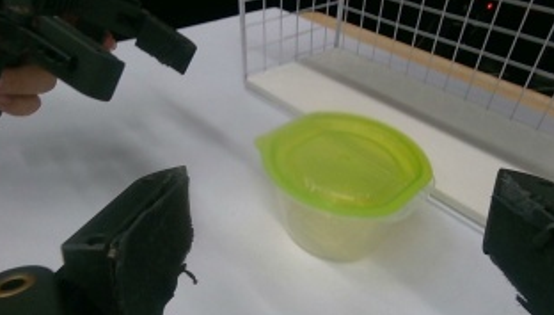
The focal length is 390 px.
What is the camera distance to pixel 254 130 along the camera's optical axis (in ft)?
1.249

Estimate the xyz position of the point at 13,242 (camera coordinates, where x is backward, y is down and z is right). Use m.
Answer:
(-0.267, 0.058, -0.177)

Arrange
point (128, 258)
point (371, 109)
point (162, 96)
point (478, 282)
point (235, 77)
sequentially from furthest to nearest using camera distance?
point (235, 77), point (162, 96), point (371, 109), point (478, 282), point (128, 258)

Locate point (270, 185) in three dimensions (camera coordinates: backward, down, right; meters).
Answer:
(-0.316, 0.023, -0.005)

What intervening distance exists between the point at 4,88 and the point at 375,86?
1.092 feet

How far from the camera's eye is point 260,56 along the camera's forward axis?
518mm

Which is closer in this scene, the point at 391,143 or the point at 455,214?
the point at 391,143

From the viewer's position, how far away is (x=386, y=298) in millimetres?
233

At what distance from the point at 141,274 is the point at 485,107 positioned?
1.345 feet

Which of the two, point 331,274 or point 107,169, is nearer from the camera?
point 331,274

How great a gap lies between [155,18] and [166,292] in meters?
0.236

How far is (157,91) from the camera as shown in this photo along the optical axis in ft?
1.439

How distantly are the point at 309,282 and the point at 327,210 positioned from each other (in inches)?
2.51

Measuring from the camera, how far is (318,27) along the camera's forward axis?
600 mm

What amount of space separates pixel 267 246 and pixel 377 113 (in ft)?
0.625

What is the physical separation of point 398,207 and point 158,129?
10.00 inches

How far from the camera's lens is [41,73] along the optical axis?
0.850 ft

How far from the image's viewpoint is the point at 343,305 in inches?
9.04

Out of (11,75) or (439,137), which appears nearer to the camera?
(11,75)

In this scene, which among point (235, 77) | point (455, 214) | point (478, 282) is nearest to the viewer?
point (478, 282)

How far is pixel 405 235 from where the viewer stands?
274 millimetres

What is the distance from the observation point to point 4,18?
20.2cm

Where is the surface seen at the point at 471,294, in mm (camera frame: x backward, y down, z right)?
(-236, 87, 124)
